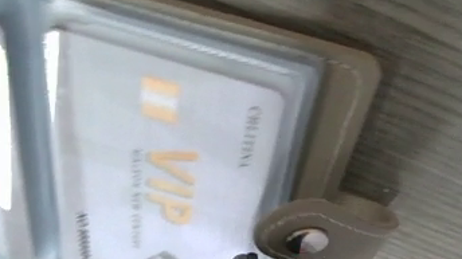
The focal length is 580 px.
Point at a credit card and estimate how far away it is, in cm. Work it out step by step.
Position in the image: (172, 141)
Edges: (57, 147), (261, 205)
Size in the image = √((261 − 57)² + (205 − 147)²) = 212 px
Actual size ≈ 5.3 cm
Depth = focal length × actual size / size in the image = 580 × 5.3 / 212 = 14.5 cm
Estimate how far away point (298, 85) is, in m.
0.122
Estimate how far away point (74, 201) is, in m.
0.158
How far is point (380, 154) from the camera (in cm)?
14.0
